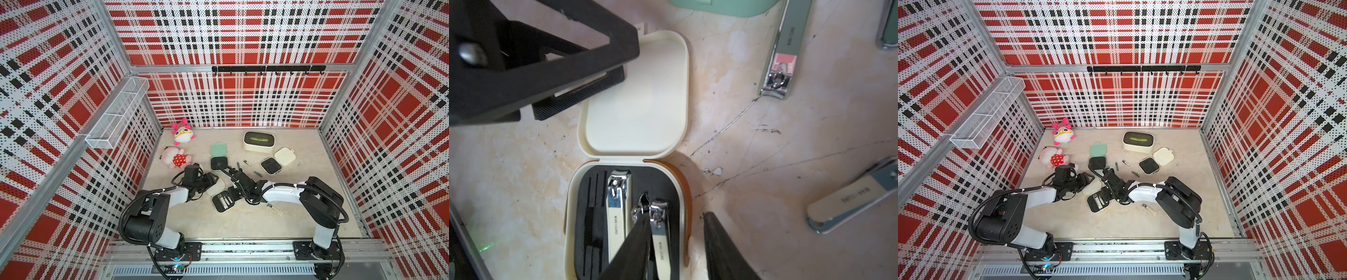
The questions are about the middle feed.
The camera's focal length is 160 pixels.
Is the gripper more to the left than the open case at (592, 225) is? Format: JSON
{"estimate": false}
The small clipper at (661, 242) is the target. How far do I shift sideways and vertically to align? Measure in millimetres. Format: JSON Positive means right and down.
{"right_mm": -9, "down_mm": 22}
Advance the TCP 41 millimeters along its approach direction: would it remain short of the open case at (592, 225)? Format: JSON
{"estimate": false}
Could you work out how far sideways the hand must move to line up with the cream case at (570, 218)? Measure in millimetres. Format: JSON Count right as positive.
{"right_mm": -91}
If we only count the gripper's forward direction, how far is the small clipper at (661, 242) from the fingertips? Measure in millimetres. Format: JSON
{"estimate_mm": 6}
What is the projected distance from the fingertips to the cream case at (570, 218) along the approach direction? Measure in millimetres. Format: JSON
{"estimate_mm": 32}
